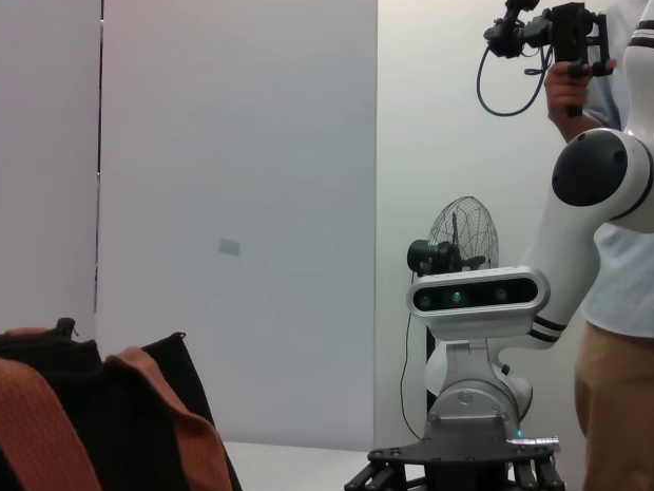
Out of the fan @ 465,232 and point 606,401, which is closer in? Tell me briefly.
Point 606,401 sits closer.
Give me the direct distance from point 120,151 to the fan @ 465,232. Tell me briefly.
Best guess: 75.5 inches.
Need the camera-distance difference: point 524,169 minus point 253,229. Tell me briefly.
My estimate is 68.1 inches.
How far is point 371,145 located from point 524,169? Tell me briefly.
Around 75.2 inches.
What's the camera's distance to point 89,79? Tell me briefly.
Maybe 35.5 inches.
